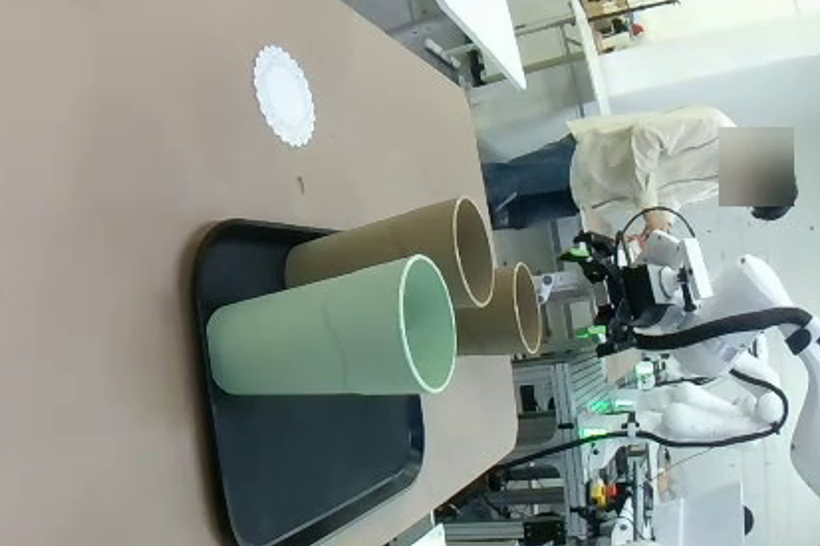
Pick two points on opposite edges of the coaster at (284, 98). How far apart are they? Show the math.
Actual size: about 9.6 cm
Edges: (272, 46), (296, 145)
Size in the image = sqrt((296 - 272)^2 + (145 - 46)^2) = 102 px
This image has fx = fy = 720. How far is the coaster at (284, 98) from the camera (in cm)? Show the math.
Distance = focal length * actual size / size in the image = 720 * 9.6 / 102 = 67.8 cm
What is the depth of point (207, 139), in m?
0.535
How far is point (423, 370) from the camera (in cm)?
46.6
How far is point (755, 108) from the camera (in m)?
3.743
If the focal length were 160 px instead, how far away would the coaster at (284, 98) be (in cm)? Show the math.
Distance = focal length * actual size / size in the image = 160 * 9.6 / 102 = 15.1 cm
